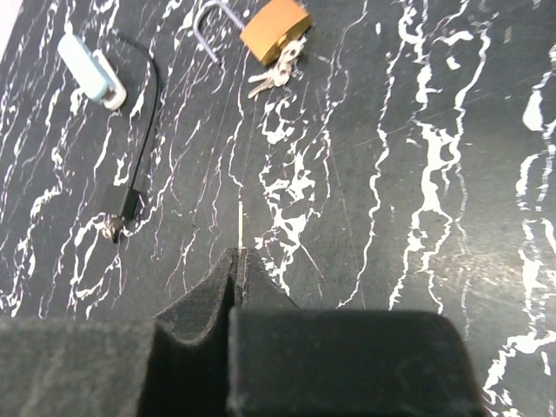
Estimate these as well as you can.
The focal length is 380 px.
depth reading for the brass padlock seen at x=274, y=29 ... 13 inches
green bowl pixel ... not in the image
